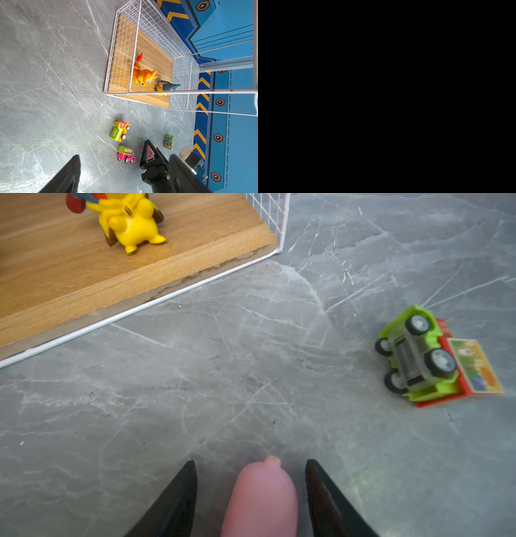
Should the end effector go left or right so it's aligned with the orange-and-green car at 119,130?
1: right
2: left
2: left
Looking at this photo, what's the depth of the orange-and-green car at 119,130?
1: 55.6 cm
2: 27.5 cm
2: 27.5 cm
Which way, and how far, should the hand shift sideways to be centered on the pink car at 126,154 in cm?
0.5 cm to the right
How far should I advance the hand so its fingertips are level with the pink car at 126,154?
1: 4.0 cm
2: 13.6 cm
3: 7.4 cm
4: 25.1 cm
2: 13.6 cm
